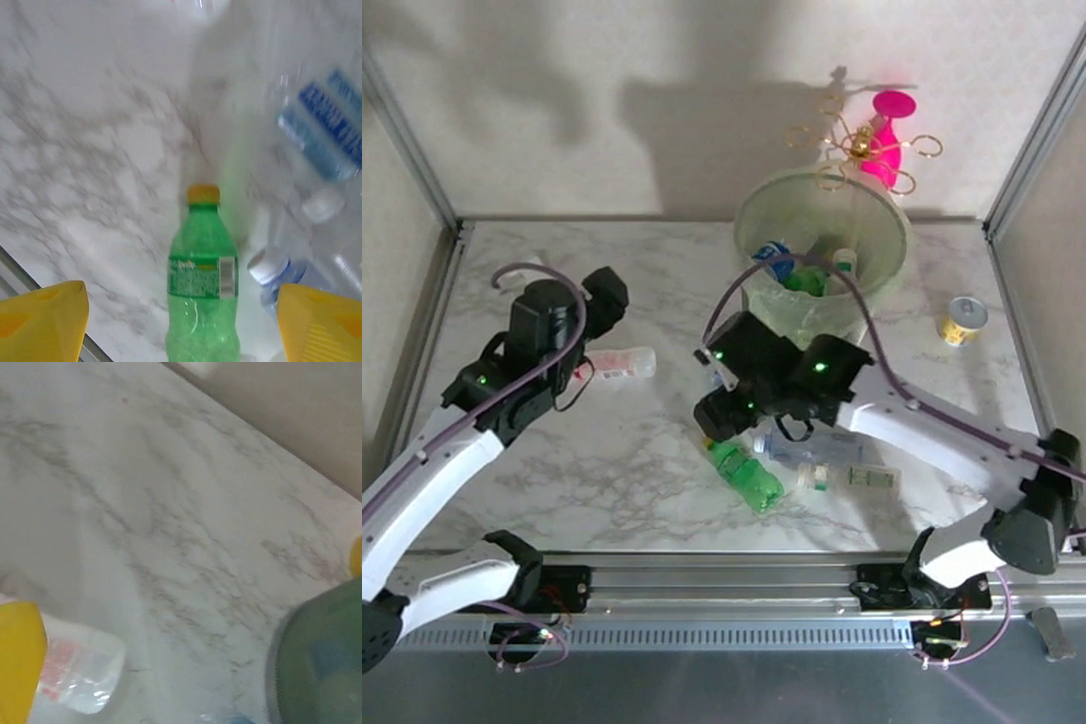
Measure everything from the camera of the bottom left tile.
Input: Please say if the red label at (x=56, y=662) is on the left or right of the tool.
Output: The answer is left.
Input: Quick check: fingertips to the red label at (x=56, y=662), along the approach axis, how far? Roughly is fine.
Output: About 12 cm along the axis.
